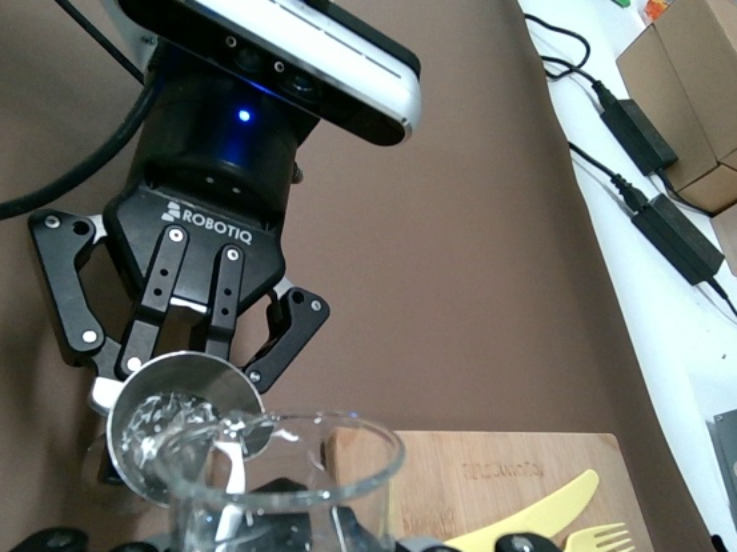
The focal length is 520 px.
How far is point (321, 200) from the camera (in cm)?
40.4
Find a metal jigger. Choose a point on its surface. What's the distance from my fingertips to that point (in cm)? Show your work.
Where the fingertips would meet: pixel (305, 510), depth ~ 16.4 cm
Metal jigger: pixel (183, 390), depth ~ 17.8 cm
Ahead = object depth - fingertip depth = 17.8 - 16.4 = 1.4 cm
Right of the fingertips ~ -4.3 cm
Down from the fingertips ~ -3.6 cm
Total distance = sqrt(ahead**2 + right**2 + down**2) = sqrt(1.4**2 + (-4.3)**2 + (-3.6)**2) = 5.8 cm
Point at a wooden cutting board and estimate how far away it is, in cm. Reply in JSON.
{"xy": [461, 480], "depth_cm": 32.1}
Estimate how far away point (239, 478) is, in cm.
14.3
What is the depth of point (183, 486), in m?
0.10
